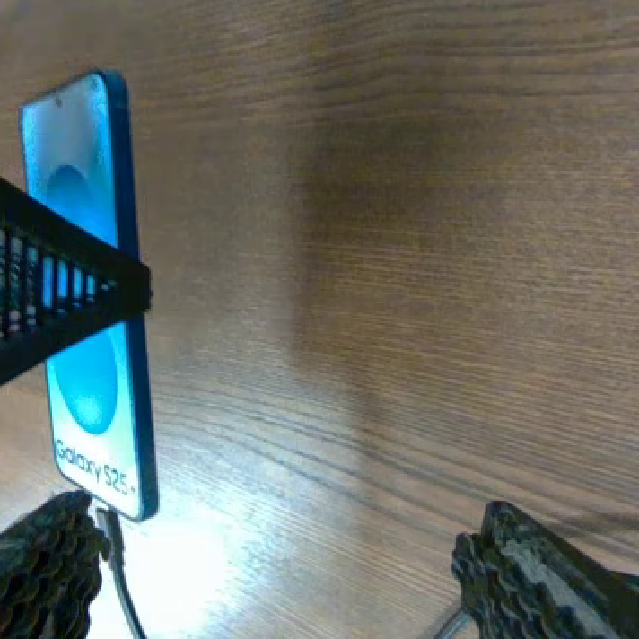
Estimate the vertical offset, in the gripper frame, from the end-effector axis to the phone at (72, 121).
Up 48 millimetres.
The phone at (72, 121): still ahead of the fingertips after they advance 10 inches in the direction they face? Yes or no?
No.
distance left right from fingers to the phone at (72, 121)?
Left 77 millimetres.
